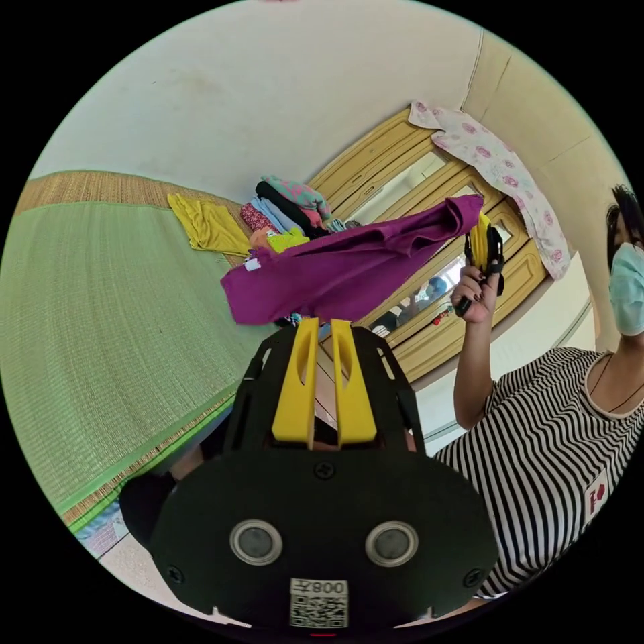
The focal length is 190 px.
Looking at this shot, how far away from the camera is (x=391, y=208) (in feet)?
3.92

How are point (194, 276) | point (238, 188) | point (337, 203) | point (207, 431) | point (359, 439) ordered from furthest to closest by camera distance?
point (337, 203), point (238, 188), point (194, 276), point (207, 431), point (359, 439)

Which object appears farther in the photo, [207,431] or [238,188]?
[238,188]

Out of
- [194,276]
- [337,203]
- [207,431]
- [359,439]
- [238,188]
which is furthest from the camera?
[337,203]

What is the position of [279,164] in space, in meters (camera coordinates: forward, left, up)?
(0.949, 0.313, 1.093)

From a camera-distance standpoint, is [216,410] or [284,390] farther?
[216,410]

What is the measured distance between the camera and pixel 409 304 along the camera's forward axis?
1.40 m

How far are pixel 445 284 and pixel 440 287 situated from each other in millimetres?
48

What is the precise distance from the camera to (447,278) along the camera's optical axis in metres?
1.28

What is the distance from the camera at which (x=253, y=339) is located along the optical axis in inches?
21.03

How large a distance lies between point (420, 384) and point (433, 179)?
1.67 meters

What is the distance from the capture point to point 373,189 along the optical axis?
1.16 meters

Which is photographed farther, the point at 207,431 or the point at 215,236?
the point at 215,236

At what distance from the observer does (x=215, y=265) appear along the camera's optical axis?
581 mm

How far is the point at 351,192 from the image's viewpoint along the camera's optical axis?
3.962 ft

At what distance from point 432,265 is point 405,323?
0.49 meters

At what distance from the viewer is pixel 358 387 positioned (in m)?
0.08

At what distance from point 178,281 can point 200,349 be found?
0.723 ft

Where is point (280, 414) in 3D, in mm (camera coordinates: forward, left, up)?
(68, 18, -34)

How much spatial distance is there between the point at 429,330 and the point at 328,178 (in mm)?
1455

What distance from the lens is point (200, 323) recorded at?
417 mm

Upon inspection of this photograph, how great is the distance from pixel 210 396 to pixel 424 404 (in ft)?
5.49

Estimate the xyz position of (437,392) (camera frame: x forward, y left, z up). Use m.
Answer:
(1.396, -0.958, -0.554)
